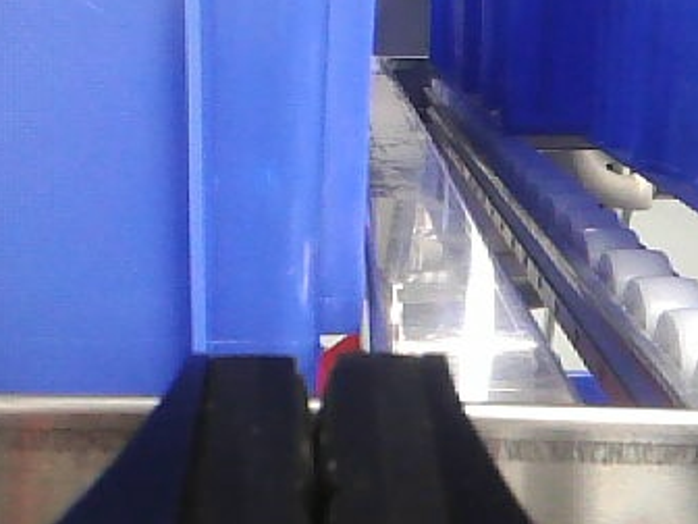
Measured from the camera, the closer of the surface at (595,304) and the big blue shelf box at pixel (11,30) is the big blue shelf box at pixel (11,30).
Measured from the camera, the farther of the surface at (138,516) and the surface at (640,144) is the surface at (640,144).
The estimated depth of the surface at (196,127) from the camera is 20.8 cm.
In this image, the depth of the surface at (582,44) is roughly 58.8 cm.
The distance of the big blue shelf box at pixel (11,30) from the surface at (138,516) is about 14.9 cm.
